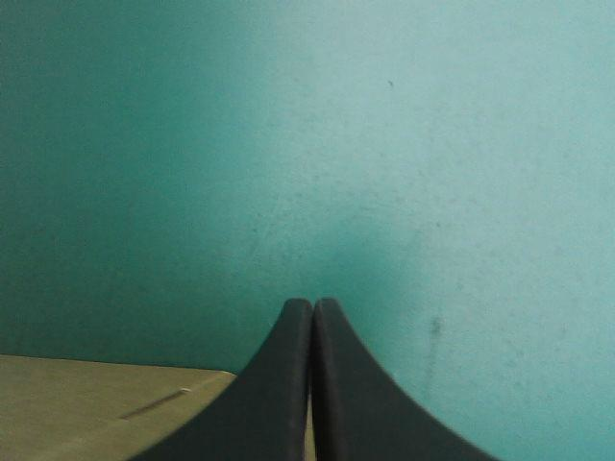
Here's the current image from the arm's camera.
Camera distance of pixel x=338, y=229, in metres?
~0.286m
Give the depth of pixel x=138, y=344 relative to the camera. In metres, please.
~0.295m
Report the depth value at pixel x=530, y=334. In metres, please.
~0.270m
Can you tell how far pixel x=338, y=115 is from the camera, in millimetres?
~292mm
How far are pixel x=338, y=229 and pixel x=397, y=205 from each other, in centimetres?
~3.8cm
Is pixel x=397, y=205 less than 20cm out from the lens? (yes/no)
no
